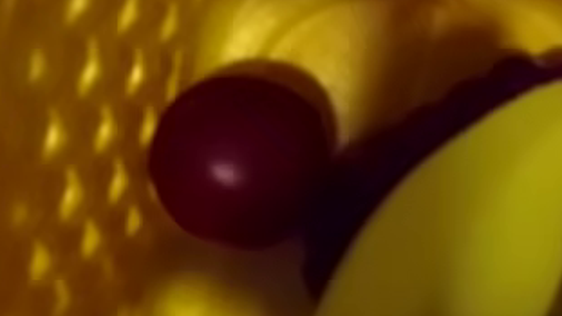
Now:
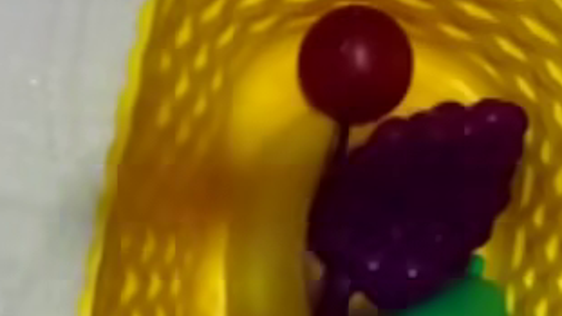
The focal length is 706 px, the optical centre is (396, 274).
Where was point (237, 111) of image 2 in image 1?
[209, 56]
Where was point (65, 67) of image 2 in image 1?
out of view
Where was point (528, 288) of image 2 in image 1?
out of view
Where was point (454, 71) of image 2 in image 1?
out of view
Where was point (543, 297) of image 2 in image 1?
out of view
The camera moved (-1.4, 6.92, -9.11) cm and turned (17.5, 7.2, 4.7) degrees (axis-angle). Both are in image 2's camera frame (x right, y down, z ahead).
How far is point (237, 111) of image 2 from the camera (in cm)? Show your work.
Same point in image 1: (209, 56)
Lens distortion: too large to triangulate
Estimated depth ≈ 28.0 cm
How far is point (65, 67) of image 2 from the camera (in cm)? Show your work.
Same point in image 1: out of view, so can't triangulate
Estimated depth ≈ 27.2 cm
